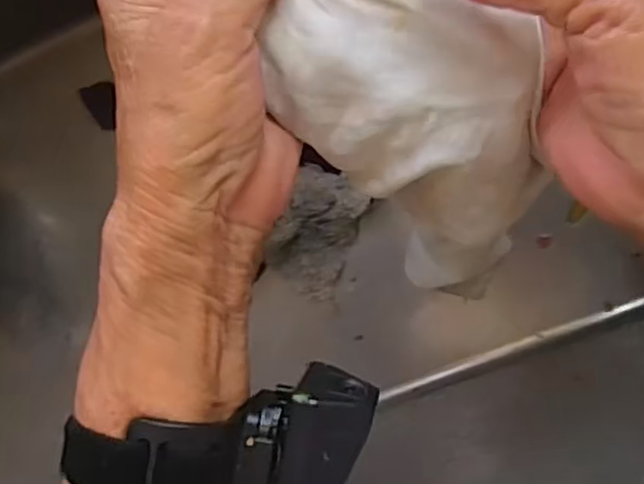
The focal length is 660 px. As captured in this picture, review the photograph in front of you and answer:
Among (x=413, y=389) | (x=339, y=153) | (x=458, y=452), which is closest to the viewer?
(x=339, y=153)

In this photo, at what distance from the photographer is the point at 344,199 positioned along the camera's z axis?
0.438 meters

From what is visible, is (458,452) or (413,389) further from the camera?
(413,389)

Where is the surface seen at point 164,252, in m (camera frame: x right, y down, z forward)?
(-0.048, 0.003, 0.211)

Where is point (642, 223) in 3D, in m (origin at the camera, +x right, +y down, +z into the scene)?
(0.101, -0.006, 0.197)

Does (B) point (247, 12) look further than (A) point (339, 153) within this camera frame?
No

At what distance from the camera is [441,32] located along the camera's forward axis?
20.5 centimetres

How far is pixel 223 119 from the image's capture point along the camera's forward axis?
19.8 centimetres

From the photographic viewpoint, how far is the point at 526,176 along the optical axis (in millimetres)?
262

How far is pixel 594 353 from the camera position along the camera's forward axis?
15.35 inches

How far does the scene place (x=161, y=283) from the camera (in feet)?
0.703

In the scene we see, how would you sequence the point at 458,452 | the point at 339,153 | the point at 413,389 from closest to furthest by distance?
the point at 339,153, the point at 458,452, the point at 413,389

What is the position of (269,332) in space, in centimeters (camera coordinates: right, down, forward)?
(-3.8, 6.7, 50.3)

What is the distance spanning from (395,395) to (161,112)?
11.98 inches

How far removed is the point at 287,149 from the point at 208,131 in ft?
0.136

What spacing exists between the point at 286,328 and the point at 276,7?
0.328 metres

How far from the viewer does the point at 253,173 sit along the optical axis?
217 mm

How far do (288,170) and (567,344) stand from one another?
267 mm

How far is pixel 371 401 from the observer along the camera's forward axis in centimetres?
25.1

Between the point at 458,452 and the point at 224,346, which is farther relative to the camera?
the point at 458,452

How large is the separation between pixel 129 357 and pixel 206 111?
3.27 inches

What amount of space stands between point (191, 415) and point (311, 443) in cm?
4.5

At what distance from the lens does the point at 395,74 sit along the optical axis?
0.696ft
